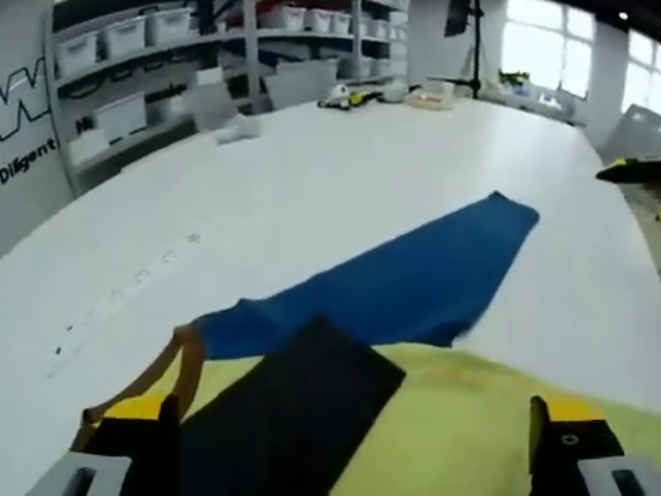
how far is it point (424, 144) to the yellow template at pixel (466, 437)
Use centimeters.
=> roughly 60.3cm
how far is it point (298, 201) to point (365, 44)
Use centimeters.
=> roughly 428.7cm
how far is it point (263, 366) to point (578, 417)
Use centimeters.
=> roughly 19.5cm
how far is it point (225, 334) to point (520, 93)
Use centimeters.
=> roughly 367.6cm
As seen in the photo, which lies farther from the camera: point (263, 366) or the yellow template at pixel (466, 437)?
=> point (263, 366)
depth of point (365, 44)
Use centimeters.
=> Point (365, 44) sits about 357.5cm away.
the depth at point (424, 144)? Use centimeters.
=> Approximately 62.1cm.
